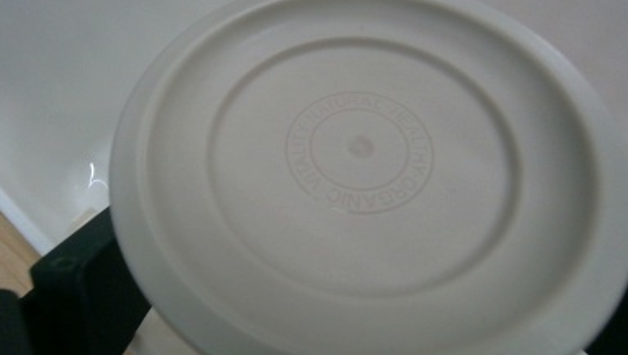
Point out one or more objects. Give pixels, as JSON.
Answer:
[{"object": "round white dish", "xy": [370, 185]}]

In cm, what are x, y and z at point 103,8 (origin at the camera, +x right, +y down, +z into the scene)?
(-7.7, -6.2, 12.8)

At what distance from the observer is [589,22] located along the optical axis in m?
0.104

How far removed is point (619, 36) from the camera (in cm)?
10.2

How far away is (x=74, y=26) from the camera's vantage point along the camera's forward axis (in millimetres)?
123

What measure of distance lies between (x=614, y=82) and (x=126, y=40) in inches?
6.74

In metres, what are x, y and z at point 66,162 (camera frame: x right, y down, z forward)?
(-0.102, -0.006, 0.143)

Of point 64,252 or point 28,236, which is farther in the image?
point 28,236

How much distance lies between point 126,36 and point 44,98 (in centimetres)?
3.8

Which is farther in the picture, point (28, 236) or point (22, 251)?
point (22, 251)

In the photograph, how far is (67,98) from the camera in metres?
0.133

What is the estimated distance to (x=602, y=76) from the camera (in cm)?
11.0

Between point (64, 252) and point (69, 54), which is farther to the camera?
point (69, 54)

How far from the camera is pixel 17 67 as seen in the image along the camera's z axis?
0.114 meters

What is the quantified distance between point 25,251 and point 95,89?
0.071 meters

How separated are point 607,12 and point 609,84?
0.86 inches

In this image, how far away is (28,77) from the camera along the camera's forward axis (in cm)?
11.8

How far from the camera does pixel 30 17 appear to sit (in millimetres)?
111
